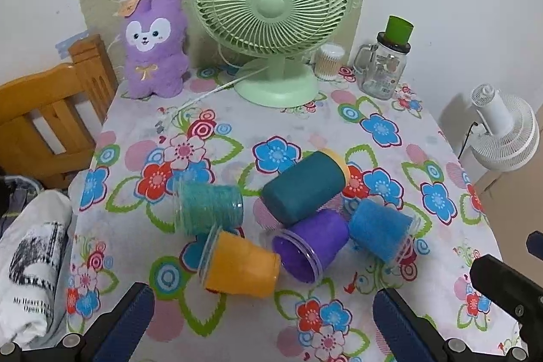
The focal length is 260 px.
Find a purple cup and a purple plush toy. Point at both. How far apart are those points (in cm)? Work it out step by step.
Purple cup: at (310, 242), depth ~ 26.7 cm
Purple plush toy: at (156, 43), depth ~ 38.5 cm
Difference across the image ~ 41.5 cm
Depth difference = 38.5 - 26.7 = 11.8 cm
Total distance = sqrt(difference across the image**2 + depth difference**2) = sqrt(41.5**2 + 11.8**2) = 43.1 cm
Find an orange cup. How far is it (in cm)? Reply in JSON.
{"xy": [240, 268], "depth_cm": 26.2}
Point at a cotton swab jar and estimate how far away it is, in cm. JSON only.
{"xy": [329, 60], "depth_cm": 48.7}
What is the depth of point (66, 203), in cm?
52.9
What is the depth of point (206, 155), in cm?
40.8
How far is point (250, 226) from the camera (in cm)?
35.0
